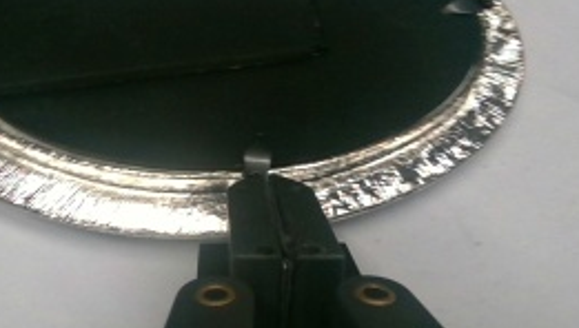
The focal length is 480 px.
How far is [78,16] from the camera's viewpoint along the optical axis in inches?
4.75

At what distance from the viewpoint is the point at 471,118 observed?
129mm

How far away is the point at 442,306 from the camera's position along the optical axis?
112 mm

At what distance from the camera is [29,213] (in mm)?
97

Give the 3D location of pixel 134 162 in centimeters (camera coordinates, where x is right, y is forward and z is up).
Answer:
(-3.2, 9.5, 0.0)

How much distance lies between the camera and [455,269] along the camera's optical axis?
0.117 metres

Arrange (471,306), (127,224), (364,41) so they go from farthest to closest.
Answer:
1. (364,41)
2. (471,306)
3. (127,224)

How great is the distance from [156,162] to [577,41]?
0.141 metres

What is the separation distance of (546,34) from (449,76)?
0.057 meters

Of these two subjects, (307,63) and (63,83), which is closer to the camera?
(63,83)

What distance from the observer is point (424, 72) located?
0.129 metres

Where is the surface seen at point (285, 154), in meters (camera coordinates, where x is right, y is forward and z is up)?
(-0.001, 0.102, 0.002)

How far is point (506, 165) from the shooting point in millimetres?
136

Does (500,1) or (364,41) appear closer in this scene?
(364,41)

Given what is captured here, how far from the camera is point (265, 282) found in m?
0.072

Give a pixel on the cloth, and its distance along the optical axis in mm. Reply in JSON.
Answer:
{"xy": [89, 9], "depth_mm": 124}

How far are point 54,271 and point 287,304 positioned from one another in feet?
0.199

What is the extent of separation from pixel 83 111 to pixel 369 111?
6.4 centimetres
